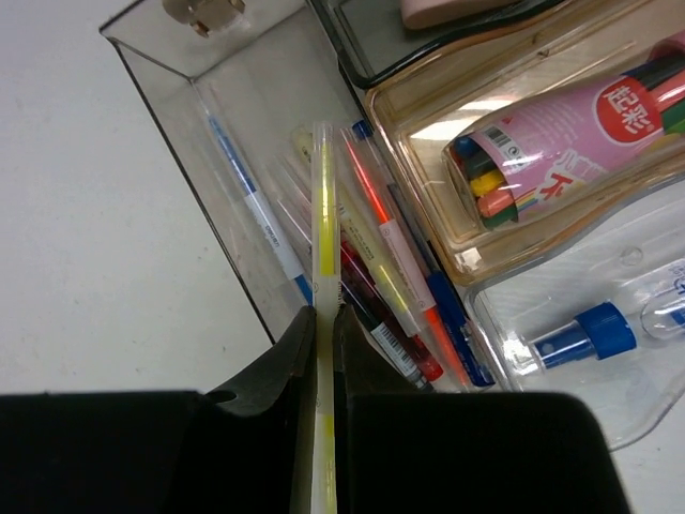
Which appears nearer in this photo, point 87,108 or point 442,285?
point 442,285

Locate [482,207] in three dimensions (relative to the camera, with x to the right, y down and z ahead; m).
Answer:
(0.055, -0.021, 0.169)

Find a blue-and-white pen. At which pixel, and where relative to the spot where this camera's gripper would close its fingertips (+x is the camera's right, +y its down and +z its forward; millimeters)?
(252, 203), offset (-44, -49, 75)

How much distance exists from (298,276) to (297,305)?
0.062 feet

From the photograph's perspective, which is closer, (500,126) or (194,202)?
(500,126)

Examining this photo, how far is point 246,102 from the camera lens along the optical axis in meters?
0.221

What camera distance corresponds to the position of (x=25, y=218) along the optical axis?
257 millimetres

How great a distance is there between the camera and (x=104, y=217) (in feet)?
0.810

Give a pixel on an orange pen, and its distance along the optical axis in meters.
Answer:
(374, 198), 0.209 meters

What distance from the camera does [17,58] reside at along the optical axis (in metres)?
0.245

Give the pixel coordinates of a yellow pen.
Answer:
(323, 203)

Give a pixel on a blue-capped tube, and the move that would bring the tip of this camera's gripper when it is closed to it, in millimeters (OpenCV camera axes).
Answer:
(583, 331), offset (111, 12, 36)

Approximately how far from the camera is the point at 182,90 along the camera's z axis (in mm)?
227

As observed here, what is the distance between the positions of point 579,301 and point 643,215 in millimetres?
49

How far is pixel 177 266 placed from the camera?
0.242 m

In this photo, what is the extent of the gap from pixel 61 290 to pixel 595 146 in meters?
0.294

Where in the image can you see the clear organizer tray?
(230, 107)

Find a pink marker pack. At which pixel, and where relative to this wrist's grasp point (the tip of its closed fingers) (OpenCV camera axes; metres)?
(567, 129), offset (0.089, -0.068, 0.008)

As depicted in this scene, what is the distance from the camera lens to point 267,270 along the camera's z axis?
234 mm

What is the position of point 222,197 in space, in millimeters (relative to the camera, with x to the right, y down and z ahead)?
(-67, -34, 232)

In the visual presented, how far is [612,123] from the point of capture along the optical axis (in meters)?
0.155

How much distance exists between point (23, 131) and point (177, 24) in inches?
5.55

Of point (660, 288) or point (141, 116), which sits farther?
point (141, 116)
